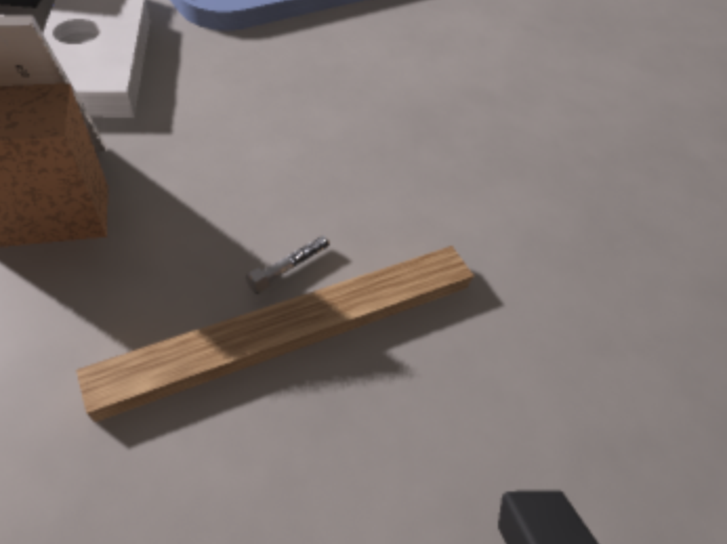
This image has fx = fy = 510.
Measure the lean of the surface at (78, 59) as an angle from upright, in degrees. 90
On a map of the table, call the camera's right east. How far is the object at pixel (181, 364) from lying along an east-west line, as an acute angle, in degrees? 27
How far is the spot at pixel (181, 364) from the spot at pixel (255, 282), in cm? 6.2
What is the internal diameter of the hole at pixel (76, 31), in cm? 3.4
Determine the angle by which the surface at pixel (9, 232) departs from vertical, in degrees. 0
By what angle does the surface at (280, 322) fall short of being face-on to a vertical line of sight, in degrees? 0
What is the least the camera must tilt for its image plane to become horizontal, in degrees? 38
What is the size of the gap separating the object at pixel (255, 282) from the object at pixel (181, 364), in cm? 1.4
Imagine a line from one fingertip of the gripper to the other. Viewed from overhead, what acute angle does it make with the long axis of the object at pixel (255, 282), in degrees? 38
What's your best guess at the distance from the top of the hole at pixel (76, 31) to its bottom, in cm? 1.0
